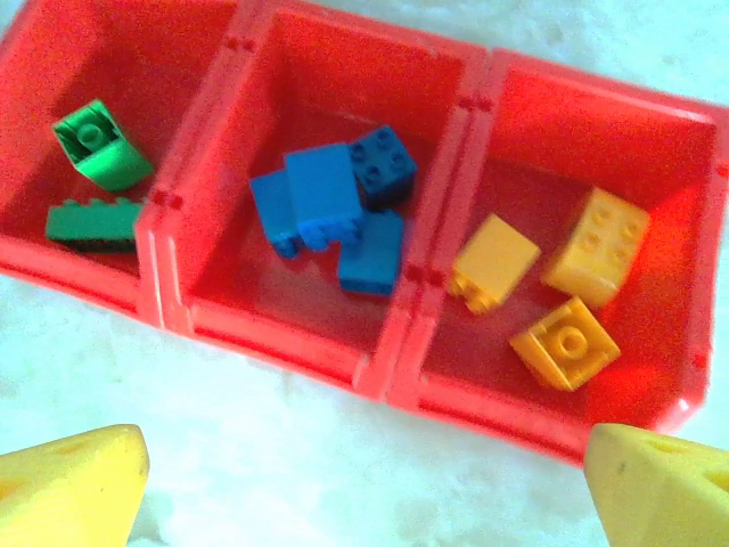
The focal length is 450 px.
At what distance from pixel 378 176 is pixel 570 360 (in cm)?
13.5

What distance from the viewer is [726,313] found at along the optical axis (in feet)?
0.863

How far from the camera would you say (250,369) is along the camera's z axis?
262mm

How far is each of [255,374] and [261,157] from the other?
0.128m

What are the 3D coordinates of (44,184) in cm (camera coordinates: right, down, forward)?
(-19.1, -5.6, 26.5)

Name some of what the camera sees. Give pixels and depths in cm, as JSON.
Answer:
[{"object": "red tray", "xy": [387, 376], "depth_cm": 21.3}]

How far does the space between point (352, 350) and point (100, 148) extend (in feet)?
0.612

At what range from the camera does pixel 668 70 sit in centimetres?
30.5

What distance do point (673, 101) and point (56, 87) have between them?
1.078ft

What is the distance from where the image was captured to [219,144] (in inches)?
8.40

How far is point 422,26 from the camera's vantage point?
12.56 inches

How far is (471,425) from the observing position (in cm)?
21.8

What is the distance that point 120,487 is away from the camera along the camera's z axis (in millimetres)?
84

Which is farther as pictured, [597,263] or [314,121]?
[314,121]

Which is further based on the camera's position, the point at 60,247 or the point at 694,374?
the point at 60,247

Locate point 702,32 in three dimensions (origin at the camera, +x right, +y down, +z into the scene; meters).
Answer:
(0.237, -0.172, 0.311)

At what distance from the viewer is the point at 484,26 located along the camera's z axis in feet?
1.042

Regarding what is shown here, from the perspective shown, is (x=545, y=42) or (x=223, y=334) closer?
(x=223, y=334)
